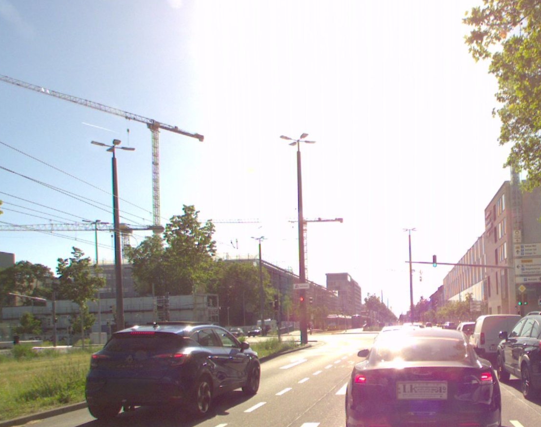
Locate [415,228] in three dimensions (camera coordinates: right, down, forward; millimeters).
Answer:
(20514, 1527, 66100)

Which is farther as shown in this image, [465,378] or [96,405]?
[96,405]

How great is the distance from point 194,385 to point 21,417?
2788 millimetres

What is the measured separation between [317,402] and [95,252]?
5747 centimetres

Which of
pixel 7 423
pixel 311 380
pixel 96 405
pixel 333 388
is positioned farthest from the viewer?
pixel 311 380

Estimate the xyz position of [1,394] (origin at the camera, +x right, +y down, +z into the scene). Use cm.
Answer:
(-529, 373, 1096)

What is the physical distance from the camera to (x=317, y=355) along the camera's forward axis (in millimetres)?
21274

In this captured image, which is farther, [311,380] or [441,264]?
[441,264]

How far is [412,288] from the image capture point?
6502 cm

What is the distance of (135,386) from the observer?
7.49 metres

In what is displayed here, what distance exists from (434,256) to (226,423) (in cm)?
2669

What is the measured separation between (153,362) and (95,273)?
2635 centimetres

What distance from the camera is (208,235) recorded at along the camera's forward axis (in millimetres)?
19538

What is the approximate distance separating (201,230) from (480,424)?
16580mm

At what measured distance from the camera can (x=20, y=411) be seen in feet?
29.1

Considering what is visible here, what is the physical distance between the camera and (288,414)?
25.2 ft

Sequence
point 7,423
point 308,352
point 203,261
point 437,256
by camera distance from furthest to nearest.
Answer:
point 437,256 > point 308,352 > point 203,261 > point 7,423

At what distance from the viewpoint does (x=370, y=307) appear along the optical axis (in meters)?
71.7

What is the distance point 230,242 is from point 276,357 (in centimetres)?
1544

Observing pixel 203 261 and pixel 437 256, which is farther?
pixel 437 256

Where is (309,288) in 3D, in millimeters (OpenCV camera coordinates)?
(2695, 4980, 33035)

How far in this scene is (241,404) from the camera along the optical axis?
907cm

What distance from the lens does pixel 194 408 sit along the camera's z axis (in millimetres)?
7558
